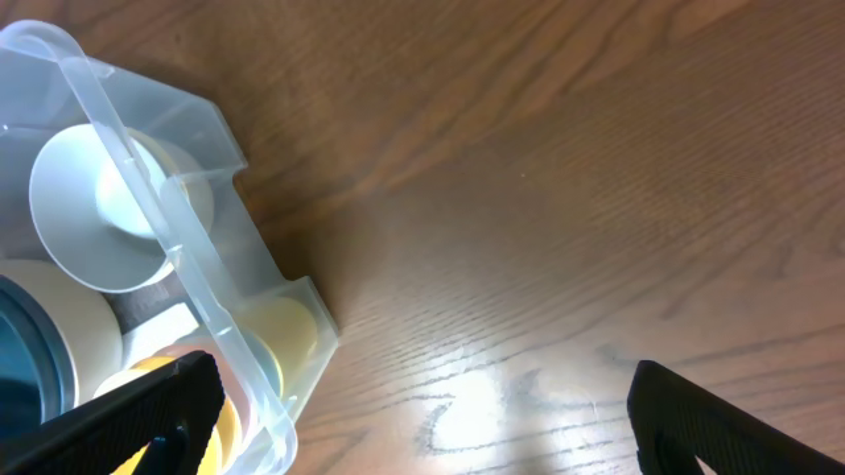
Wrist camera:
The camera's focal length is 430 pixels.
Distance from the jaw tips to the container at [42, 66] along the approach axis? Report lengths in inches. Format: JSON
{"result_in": 7.4}
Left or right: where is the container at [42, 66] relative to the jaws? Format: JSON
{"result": "left"}
